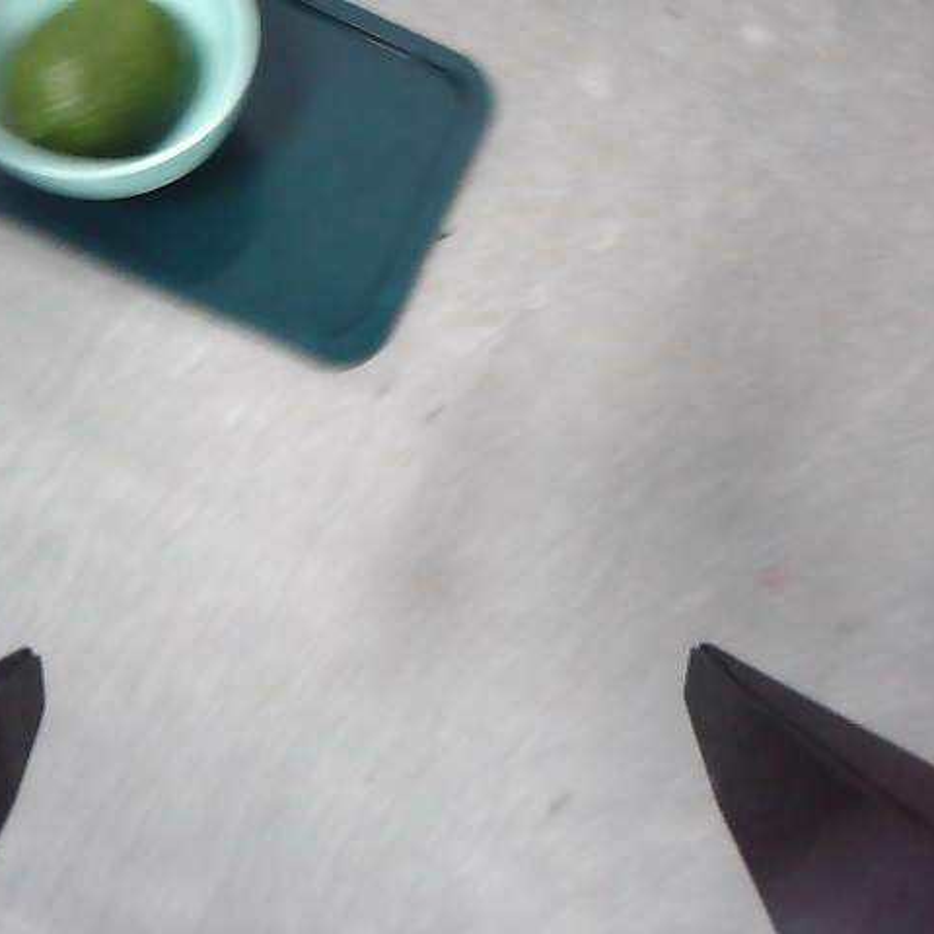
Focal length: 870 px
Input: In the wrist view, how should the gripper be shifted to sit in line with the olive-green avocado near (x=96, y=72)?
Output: 10.1 centimeters to the left, 9.0 centimeters up
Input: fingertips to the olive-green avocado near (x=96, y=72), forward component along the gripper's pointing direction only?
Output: About 26.1 centimeters
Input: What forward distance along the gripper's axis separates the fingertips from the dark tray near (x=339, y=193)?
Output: About 30.6 centimeters
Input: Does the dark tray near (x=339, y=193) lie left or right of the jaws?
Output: Left
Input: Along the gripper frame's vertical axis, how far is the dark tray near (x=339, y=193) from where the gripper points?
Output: 4.3 centimeters up
